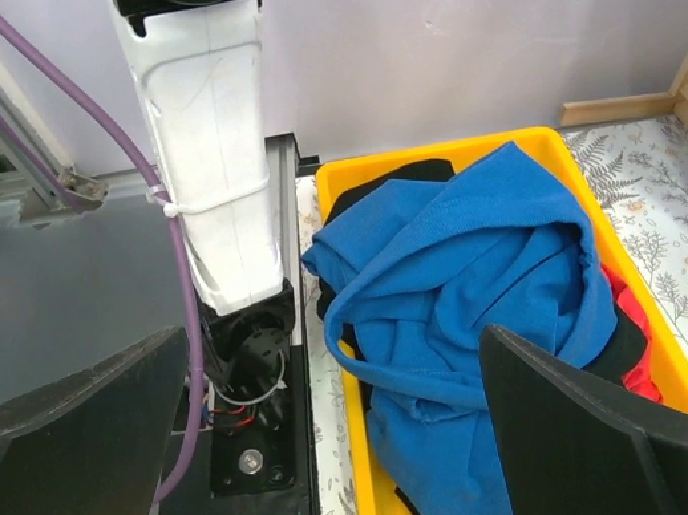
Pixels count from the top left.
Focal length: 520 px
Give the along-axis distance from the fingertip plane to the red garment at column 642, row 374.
9.9cm
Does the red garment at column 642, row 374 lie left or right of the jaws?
right
